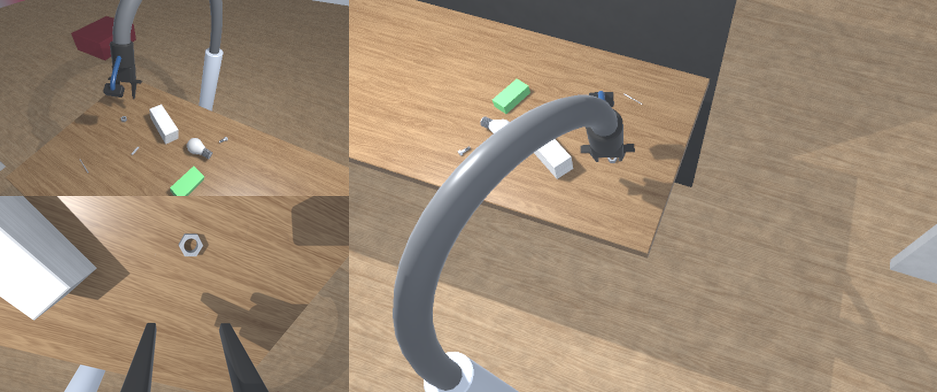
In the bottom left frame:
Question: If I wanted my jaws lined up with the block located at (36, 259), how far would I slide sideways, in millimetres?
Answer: Left: 104 mm.

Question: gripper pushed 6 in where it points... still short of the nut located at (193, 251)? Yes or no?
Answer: No.

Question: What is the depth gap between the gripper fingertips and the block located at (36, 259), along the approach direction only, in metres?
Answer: 0.026 m.

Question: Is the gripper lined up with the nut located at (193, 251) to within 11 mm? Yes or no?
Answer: No.

